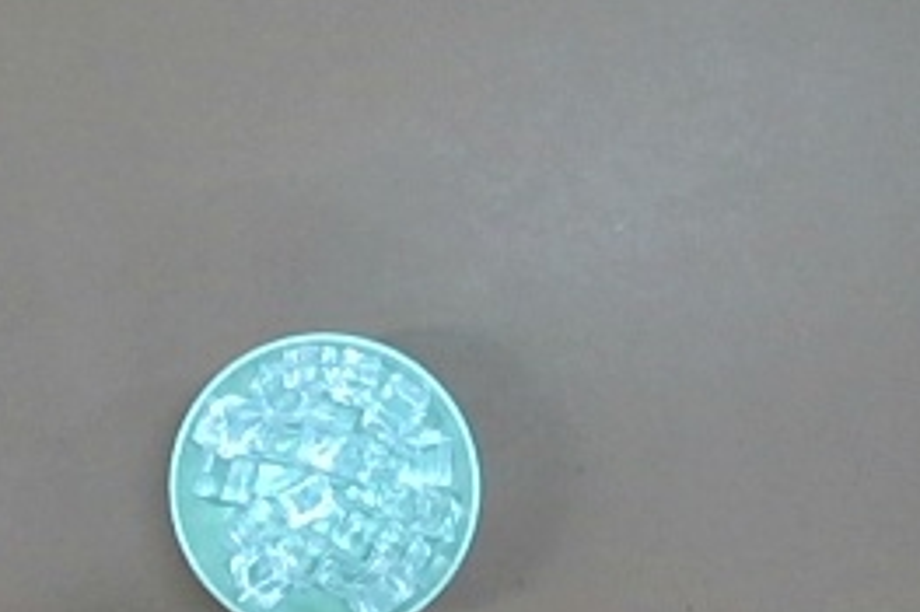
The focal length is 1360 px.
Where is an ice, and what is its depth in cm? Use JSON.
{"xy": [330, 480], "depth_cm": 61.1}
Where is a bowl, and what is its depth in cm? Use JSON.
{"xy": [194, 498], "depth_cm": 59.7}
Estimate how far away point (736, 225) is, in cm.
63.2
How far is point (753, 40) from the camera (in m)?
0.626
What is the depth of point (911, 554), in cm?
64.6
